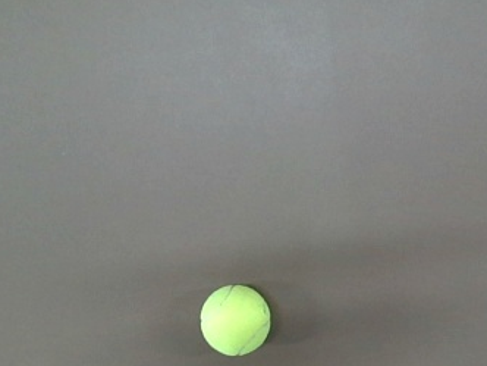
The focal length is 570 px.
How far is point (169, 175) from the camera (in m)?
0.54
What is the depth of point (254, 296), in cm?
52.6
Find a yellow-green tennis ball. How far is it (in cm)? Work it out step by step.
Location: (236, 313)
Edges: (201, 320), (270, 320)
Apparent size = 270 - 201 = 69 px
Physical size ≈ 6.3 cm
Depth = focal length × physical size / apparent size = 570 × 6.3 / 69 = 52.0 cm
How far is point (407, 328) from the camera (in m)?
0.56
